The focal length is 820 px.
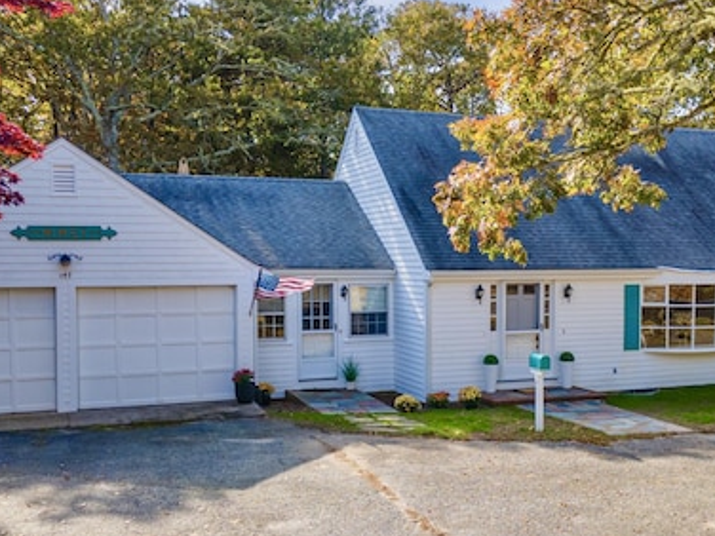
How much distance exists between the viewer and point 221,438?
502 inches

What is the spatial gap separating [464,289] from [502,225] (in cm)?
629

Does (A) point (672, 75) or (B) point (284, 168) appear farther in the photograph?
(B) point (284, 168)

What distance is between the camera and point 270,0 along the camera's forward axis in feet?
97.7

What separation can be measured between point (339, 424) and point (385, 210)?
5.90 meters

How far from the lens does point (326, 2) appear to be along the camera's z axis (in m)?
37.0

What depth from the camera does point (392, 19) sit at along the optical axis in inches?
1420

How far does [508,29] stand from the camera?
32.2ft

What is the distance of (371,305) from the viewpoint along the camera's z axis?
17.6 meters

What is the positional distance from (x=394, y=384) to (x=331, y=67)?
1539 centimetres

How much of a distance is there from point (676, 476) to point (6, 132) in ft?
29.8

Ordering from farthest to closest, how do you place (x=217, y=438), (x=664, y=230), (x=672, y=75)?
(x=664, y=230)
(x=217, y=438)
(x=672, y=75)

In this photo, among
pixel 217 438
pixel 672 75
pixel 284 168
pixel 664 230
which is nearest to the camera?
pixel 672 75

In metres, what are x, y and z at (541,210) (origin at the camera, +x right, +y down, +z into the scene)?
(2.27, -0.71, 9.97)

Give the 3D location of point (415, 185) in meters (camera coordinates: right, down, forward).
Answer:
(1.28, -1.77, 17.74)

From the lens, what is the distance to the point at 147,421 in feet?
45.9

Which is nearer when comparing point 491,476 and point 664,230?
point 491,476

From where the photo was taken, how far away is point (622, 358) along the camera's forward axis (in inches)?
671

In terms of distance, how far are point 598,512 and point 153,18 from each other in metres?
23.6

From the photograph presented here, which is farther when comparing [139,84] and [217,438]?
[139,84]

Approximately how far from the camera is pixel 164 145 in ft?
100

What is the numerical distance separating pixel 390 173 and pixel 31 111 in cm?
1694

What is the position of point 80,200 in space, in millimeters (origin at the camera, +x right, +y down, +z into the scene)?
(-4826, -1160, 15017)
